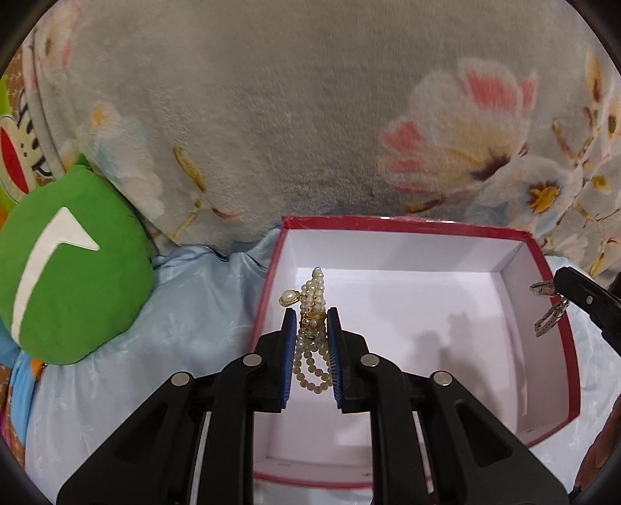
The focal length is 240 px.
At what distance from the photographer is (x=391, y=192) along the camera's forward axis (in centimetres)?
26.7

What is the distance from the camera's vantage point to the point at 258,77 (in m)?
0.170

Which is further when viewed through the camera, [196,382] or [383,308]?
[383,308]

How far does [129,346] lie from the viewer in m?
0.241

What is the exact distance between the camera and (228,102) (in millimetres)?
188

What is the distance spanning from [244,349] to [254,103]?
0.253 m

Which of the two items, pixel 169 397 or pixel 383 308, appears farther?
pixel 383 308

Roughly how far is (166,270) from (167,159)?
196 millimetres

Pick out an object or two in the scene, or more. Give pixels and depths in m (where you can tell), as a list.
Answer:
- open red box (427,227): 0.241 m
- pearl necklace (310,349)
- round green cushion (65,263)
- grey floral blanket (310,116): 0.203 m

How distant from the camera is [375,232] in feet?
0.834

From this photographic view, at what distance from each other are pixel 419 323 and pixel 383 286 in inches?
2.62

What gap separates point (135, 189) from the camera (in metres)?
0.262

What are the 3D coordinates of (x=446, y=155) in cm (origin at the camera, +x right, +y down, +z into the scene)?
(14.5, -10.3, 21.1)

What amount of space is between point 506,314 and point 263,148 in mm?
377

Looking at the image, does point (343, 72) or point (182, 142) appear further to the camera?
point (182, 142)

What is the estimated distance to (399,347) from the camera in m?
0.238

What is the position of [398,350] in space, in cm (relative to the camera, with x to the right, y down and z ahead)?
(9.6, 10.8, 23.6)

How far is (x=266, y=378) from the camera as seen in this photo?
2.82 inches
